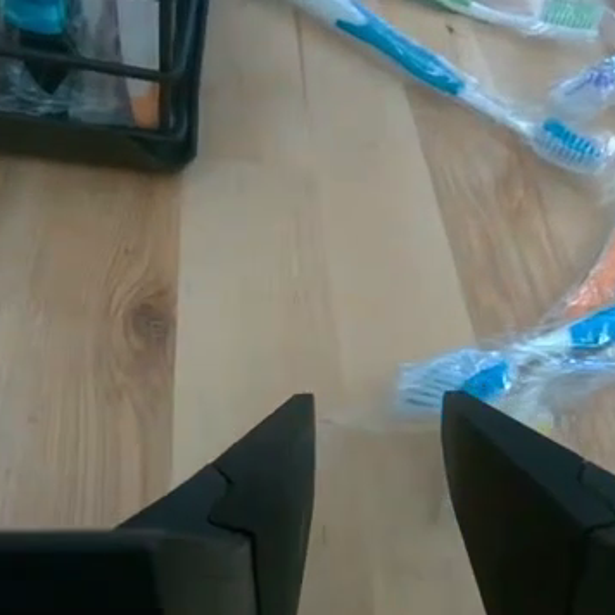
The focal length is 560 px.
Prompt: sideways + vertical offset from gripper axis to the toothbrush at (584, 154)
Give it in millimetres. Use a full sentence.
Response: To line the gripper up with the toothbrush at (584, 154) in its own frame, it should move 86 mm right and 41 mm up.

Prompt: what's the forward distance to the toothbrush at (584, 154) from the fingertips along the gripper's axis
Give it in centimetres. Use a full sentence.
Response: The forward distance from the fingertips along the gripper's axis to the toothbrush at (584, 154) is 12.6 cm.

